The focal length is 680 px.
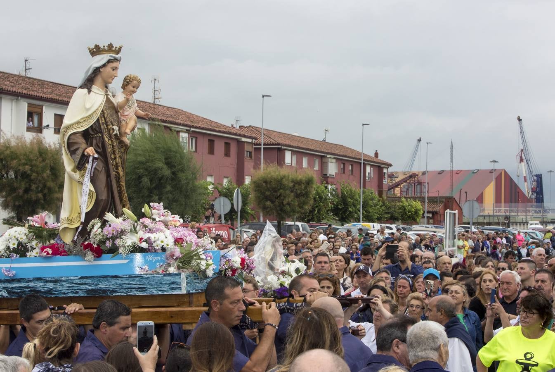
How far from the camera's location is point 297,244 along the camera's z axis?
690 inches

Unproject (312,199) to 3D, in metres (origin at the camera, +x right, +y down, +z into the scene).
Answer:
(1.84, 0.68, 35.62)

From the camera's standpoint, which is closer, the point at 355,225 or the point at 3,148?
the point at 3,148

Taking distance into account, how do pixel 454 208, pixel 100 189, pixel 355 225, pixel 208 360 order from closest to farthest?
pixel 208 360 → pixel 100 189 → pixel 355 225 → pixel 454 208

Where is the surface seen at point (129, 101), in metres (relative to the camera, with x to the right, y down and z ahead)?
(-1.72, -0.98, 7.88)

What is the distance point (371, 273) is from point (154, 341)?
6789mm

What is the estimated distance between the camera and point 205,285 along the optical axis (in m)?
6.53

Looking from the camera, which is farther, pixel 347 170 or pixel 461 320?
pixel 347 170

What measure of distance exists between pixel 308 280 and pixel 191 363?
6.63 feet

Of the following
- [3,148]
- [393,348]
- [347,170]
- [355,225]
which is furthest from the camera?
[347,170]

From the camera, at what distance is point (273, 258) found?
316 inches

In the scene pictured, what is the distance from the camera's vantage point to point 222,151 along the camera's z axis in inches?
1854

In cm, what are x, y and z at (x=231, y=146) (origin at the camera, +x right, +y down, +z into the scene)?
(-327, -279, 4812)

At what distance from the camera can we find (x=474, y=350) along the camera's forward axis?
6.02 metres

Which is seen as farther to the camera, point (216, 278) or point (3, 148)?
point (3, 148)

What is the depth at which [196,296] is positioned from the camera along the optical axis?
6.39 metres

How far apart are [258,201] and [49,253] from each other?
26.8m

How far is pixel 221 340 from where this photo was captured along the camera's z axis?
3.97m

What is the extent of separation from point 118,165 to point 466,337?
4244 millimetres

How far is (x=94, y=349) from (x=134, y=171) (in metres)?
25.4

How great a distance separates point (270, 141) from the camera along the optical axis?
52.3 metres

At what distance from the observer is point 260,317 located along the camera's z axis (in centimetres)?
553

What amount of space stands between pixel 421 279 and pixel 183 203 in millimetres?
22877
